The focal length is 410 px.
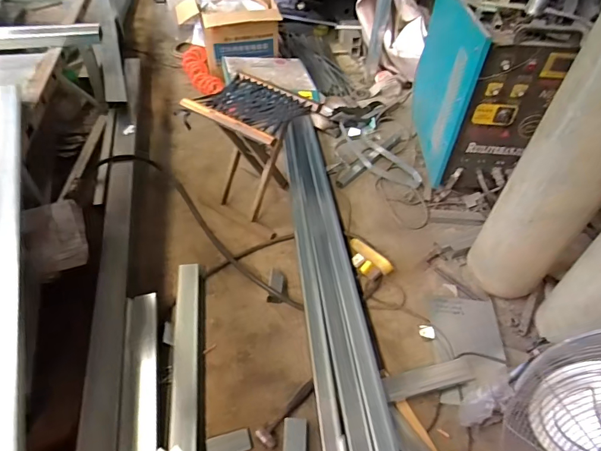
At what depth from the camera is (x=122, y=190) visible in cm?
143.0

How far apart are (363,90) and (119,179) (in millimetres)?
1338

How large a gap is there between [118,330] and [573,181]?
3.804 ft

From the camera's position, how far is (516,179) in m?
1.08

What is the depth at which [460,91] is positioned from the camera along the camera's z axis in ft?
4.40

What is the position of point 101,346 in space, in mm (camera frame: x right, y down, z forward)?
(-490, 299, 1005)

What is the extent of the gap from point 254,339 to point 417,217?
2.440 ft

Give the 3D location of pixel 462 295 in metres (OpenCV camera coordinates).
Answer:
(0.520, 0.223, 1.312)

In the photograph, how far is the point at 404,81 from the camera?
2158 millimetres

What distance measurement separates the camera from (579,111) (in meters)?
0.86

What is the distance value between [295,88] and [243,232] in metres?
0.91

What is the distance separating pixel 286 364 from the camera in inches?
42.69

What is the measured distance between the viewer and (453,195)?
1.59 metres

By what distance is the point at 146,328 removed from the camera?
1.08m

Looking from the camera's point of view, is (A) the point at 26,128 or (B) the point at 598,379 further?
(A) the point at 26,128

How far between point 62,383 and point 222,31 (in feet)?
5.50

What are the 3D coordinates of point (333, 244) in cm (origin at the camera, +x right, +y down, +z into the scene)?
(10.6, 6.1, 131.8)

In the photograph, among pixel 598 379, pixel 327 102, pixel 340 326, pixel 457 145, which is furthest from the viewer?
pixel 327 102

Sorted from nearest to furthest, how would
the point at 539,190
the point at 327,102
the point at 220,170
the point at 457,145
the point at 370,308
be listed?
the point at 539,190 < the point at 370,308 < the point at 457,145 < the point at 220,170 < the point at 327,102

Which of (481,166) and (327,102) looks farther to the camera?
(327,102)

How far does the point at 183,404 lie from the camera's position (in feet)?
3.25

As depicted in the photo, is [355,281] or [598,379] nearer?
[598,379]

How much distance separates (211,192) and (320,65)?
1.12m
